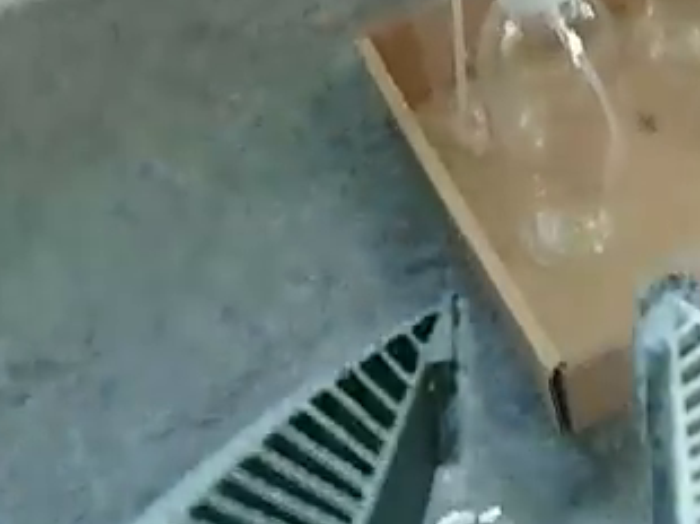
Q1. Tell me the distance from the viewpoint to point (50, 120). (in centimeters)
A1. 42 cm.

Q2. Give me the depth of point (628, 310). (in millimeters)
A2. 312 mm.

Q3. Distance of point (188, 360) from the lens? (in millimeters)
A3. 346 mm.

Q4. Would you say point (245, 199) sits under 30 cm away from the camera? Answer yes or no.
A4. No.

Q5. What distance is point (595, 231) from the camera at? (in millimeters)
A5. 331 mm.

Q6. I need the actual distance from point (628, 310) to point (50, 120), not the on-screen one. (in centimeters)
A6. 24 cm.

